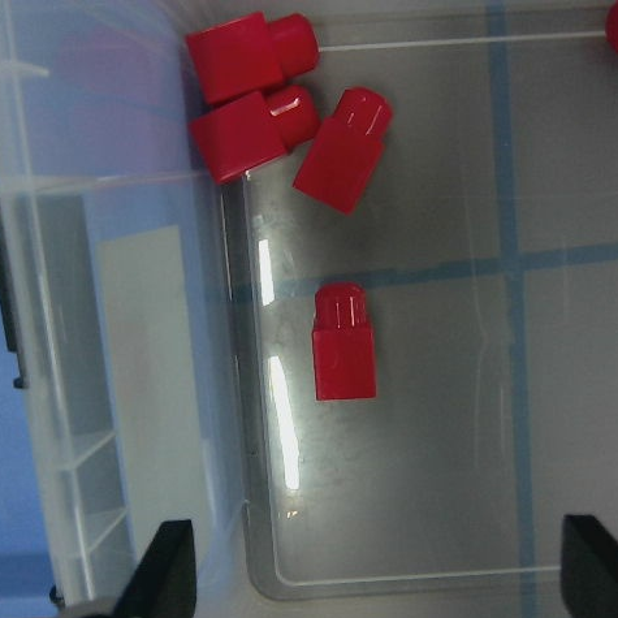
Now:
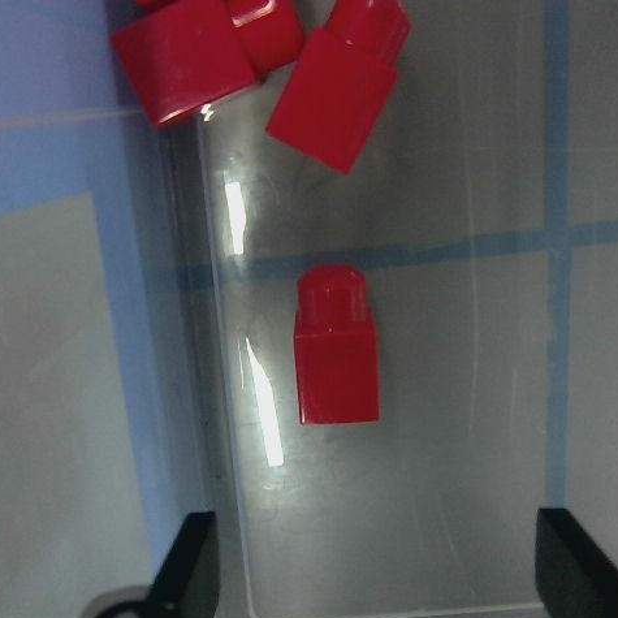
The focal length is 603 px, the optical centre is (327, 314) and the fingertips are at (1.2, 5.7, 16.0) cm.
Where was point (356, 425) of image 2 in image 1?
[359, 404]
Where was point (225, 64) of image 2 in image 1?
[265, 141]
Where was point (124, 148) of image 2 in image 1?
[195, 199]
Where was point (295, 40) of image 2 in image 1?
[313, 125]
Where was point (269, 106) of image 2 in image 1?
[295, 168]
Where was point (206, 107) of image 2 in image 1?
[248, 171]
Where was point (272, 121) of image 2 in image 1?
[297, 179]
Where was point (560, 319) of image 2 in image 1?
[517, 326]
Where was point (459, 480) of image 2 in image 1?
[444, 455]
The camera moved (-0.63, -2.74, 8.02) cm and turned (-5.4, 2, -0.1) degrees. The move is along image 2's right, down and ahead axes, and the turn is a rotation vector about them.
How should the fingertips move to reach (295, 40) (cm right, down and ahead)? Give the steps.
In image 1: (313, 125)
Lens distortion: small
With the camera's turn undone = (313, 125) rotated by (5.4, -2, 0.1) degrees = (291, 60)
Parallax in y = 60 - 40 = 20 px
Pixels from centre = 60 - 314 = -254 px
Depth = (focal length * move down - pixels from centre * move ahead) / parallax = (603 * (-2.74) - (-254) * 8.02) / 20 = (-1652.22 - (-2037.08)) / 20 = 384.86 / 20 = 19.2 cm
Right of the camera = (x - centre x) * depth / focal length = (295 - 327) * 19.2 / 603 = -1.0 cm
Down from the camera = (y - centre y) * depth / focal length = (40 - 314) * 19.2 / 603 = -8.7 cm
From the fingertips = (right, down, depth) - fingertips = (-1.0, -8.7, 19.2) - (1.2, 5.7, 16.0) = (-2.2, -14.4, 3.2) cm
Between the fingers? no
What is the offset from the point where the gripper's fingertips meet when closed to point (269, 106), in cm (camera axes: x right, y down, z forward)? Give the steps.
In image 1: (295, 168)
Lens distortion: small
With the camera's turn undone = (295, 168) rotated by (5.4, -2, 0.1) degrees = (273, 106)
Parallax in x = 273 - 269 = 4 px, too small to triangulate
Depth: about 22.9 cm
Right of the camera = (x - centre x) * depth / focal length = (269 - 327) * 22.9 / 603 = -2.2 cm
Down from the camera = (y - centre y) * depth / focal length = (106 - 314) * 22.9 / 603 = -7.9 cm
From the fingertips = (right, down, depth) - fingertips = (-2.2, -7.9, 22.9) - (1.2, 5.7, 16.0) = (-3.4, -13.6, 6.9) cm
Between the fingers? no
